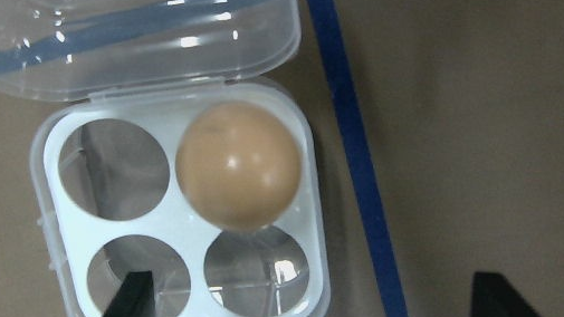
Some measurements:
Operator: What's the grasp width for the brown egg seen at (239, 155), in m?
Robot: 0.042 m
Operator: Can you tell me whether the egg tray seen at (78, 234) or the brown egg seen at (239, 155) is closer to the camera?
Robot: the brown egg
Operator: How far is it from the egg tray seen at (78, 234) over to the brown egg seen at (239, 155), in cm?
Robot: 7.8 cm
